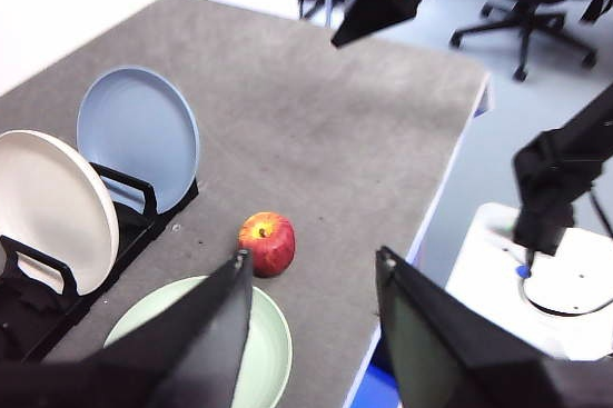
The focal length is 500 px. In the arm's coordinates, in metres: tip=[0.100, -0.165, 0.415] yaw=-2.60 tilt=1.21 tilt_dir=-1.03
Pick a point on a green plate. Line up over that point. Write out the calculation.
Green plate: at (267, 351)
Spot straight below the gripper: below the image
Offset right in the image: about -0.057 m
Offset up in the image: about 0.191 m
Image right, in the arm's axes = (cos(yaw), sin(yaw)) = (cos(-2.60), sin(-2.60)) = (-0.857, -0.516)
Image up, in the arm's axes = (-sin(yaw), cos(yaw)) = (0.516, -0.857)
Move = offset right * image right + offset up * image up = -0.057 * (-0.857, -0.516) + 0.191 * (0.516, -0.857) = (0.147, -0.134) m
Goal = tip + move = (0.100, -0.165) + (0.147, -0.134) = (0.247, -0.299) m
Distance to move = sqrt(0.147^2 + (-0.134)^2) = 0.199 m
Lined up already (within 0.02 m)? 0.199 >= 0.02, so no
